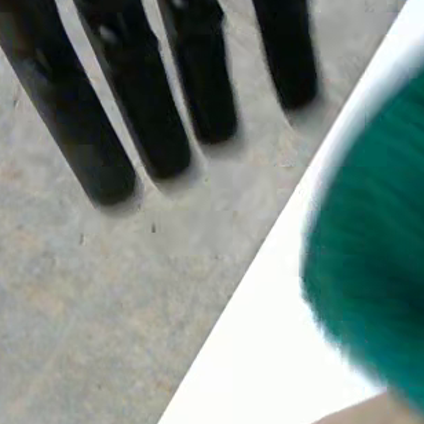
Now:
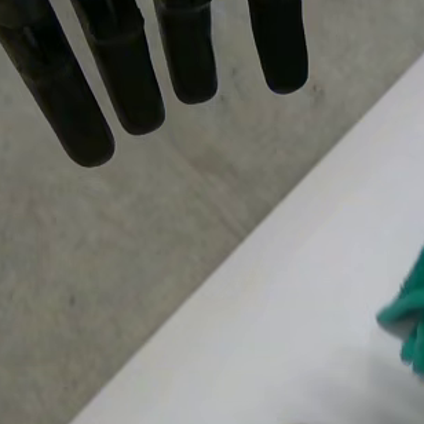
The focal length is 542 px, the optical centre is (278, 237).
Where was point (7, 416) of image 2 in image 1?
[116, 376]
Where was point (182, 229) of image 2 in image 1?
[261, 113]
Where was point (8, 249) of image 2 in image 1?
[62, 183]
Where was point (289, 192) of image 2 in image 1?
[384, 35]
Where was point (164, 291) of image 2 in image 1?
[258, 194]
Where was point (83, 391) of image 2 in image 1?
[193, 332]
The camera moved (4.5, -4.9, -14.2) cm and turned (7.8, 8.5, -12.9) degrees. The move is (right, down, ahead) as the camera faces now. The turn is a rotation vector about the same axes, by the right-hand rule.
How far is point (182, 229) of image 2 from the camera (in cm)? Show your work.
In image 1: (261, 113)
Lens distortion: small
Without the rotation = (261, 113) rotated by (-7.8, -8.5, 12.9) degrees = (201, 178)
Parallax in y = 178 - 229 = -51 px
Pixels from centre = 178 - 237 = -59 px
Depth = (focal length × move down - pixels from centre × move ahead) / parallax = (542 × (-4.9) - (-59) × (-14.2)) / (-51) = (-2655.8 - 837.8) / (-51) = -3493.6 / (-51) = 68.5 cm
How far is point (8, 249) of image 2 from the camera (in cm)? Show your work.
In image 1: (62, 183)
Lens distortion: small
Without the rotation = (62, 183) rotated by (-7.8, -8.5, 12.9) degrees = (-23, 196)
Parallax in y = 196 - 249 = -53 px
Pixels from centre = 196 - 237 = -41 px
Depth = (focal length × move down - pixels from centre × move ahead) / parallax = (542 × (-4.9) - (-41) × (-14.2)) / (-53) = (-2655.8 - 582.2) / (-53) = -3238 / (-53) = 61.1 cm
